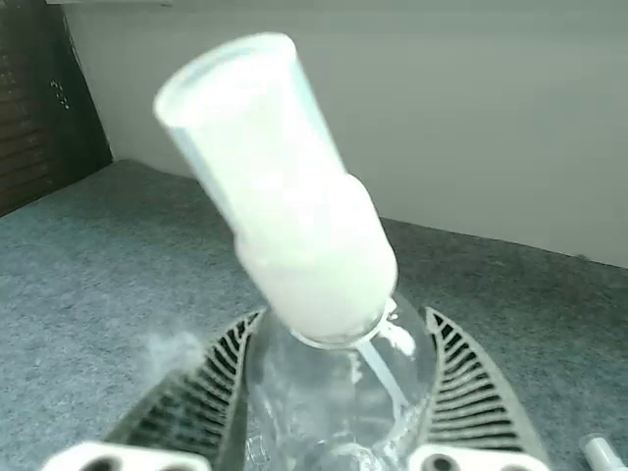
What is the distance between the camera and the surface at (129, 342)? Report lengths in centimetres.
39.7 cm
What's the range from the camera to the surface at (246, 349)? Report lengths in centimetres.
10.3 cm
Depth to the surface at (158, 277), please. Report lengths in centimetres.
47.6 cm
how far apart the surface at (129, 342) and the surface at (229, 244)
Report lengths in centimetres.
15.9 cm
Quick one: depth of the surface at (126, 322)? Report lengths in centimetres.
42.0 cm
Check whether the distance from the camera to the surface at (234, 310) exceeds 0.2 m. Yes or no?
yes
